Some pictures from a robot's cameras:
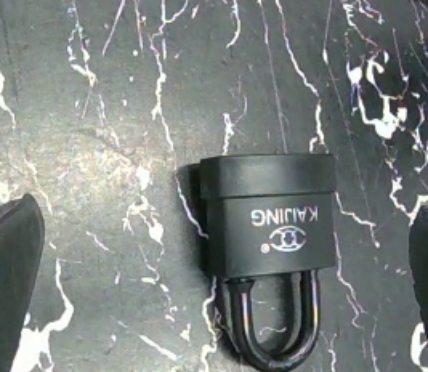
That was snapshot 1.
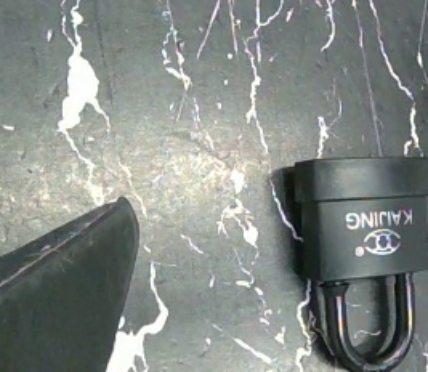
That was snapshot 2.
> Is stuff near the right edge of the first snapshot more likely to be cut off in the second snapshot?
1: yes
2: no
1: yes
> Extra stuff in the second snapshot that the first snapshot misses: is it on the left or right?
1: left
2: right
1: left
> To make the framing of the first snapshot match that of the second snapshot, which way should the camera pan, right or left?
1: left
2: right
1: left
